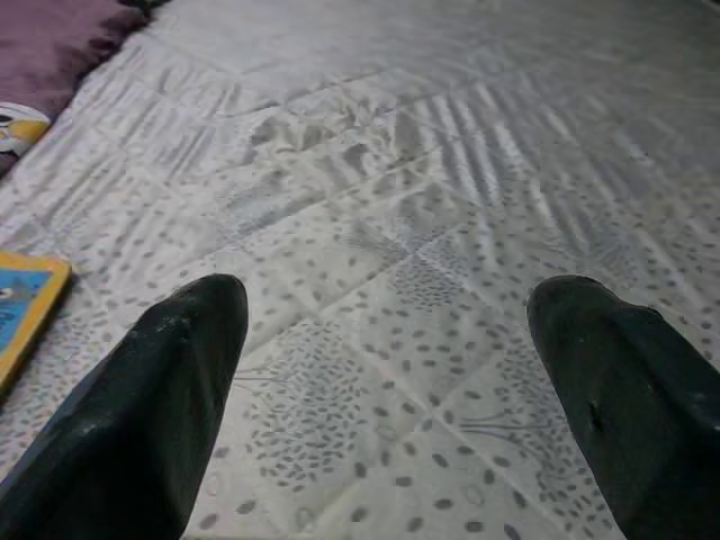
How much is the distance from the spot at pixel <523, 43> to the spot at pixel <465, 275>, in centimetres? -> 61.7 centimetres.
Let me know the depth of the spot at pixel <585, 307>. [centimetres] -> 8.0 centimetres.
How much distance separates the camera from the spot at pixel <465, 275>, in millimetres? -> 339 millimetres.
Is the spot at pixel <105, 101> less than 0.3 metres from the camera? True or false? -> False.
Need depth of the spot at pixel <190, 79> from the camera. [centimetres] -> 56.7 centimetres.
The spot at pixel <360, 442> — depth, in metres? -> 0.241 metres.
